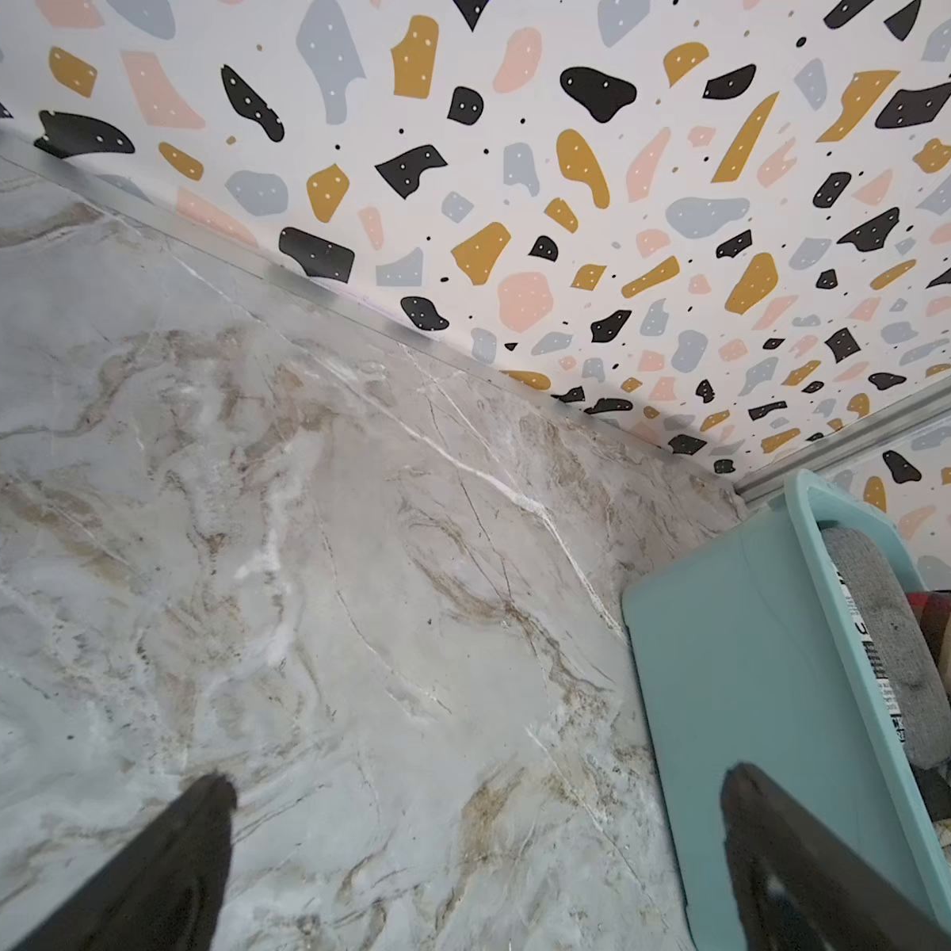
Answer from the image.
Q: Q: lateral offset of the box at pixel (735, 657) from the end effector's fingertips.
(A) left 0.181 m
(B) right 0.181 m
A: (B)
Q: How much approach distance remains between the fingertips and the box at pixel (735, 657)?
(A) 0.220 m
(B) 0.415 m
A: (A)
